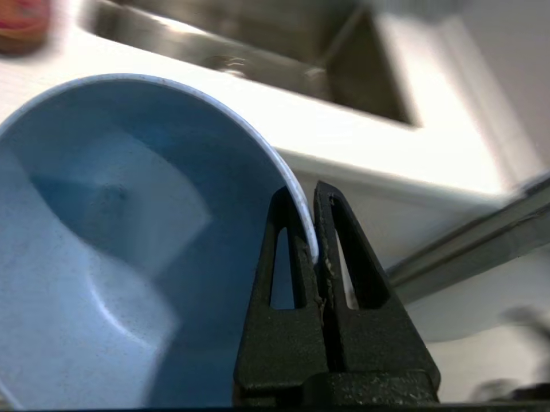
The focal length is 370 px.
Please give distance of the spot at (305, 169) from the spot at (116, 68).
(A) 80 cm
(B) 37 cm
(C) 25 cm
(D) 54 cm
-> (C) 25 cm
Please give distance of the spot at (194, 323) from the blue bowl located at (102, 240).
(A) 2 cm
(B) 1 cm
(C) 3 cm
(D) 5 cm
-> (D) 5 cm
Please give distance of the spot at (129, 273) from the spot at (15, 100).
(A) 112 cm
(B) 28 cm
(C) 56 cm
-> (B) 28 cm
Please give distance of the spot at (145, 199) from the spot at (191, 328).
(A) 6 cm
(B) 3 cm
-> (A) 6 cm
